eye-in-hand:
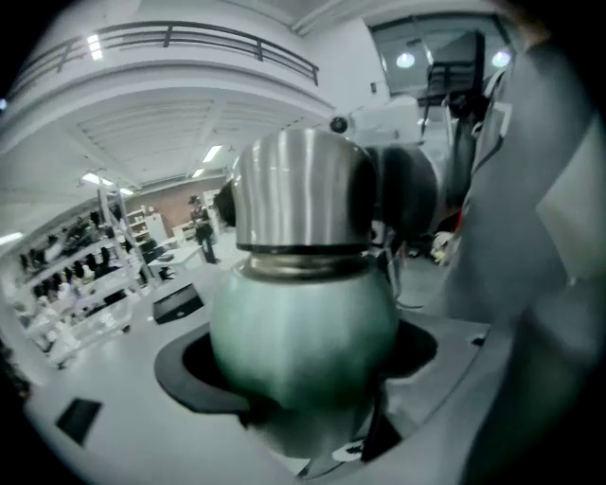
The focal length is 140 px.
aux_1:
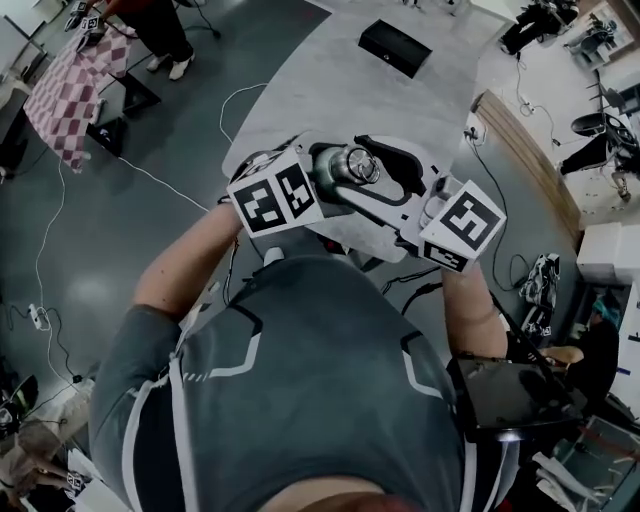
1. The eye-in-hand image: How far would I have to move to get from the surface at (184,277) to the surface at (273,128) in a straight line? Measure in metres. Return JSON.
{"result_m": 3.58}
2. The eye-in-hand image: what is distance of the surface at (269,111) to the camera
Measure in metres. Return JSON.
{"result_m": 2.06}
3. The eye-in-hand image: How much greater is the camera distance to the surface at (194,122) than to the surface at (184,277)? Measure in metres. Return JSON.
{"result_m": 0.84}
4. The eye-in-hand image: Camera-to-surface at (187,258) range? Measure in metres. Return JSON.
{"result_m": 1.84}
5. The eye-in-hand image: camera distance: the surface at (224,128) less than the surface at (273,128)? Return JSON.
{"result": true}
